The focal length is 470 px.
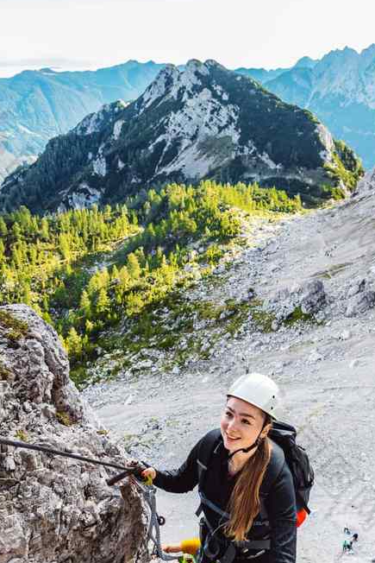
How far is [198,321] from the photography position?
196 ft

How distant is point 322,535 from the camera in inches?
897

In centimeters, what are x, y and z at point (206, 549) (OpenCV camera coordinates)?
(23, 330, 554)

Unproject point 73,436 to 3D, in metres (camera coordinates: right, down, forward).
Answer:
(-1.94, 2.65, 7.77)

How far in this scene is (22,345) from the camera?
822cm

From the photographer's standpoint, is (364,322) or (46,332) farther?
(364,322)

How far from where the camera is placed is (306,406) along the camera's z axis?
34.0m

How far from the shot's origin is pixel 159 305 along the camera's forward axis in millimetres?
68600

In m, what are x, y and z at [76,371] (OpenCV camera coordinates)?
(-14.14, 11.60, 58.67)

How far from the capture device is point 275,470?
4.97m

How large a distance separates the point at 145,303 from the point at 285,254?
76.2 ft

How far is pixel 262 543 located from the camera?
5073mm

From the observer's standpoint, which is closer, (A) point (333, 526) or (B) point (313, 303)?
(A) point (333, 526)

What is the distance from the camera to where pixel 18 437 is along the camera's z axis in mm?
6891

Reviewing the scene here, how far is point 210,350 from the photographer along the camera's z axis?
5184 cm

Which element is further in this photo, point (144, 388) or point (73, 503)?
point (144, 388)

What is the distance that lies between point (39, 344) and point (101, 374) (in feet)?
157

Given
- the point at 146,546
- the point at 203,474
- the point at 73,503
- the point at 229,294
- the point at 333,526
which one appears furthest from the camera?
the point at 229,294

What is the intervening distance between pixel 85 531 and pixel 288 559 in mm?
3456

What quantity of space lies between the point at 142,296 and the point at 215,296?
42.4ft

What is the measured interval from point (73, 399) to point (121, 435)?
101 feet

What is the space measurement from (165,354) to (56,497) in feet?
159

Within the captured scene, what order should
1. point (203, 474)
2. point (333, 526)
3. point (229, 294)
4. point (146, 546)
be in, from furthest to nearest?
point (229, 294)
point (333, 526)
point (146, 546)
point (203, 474)
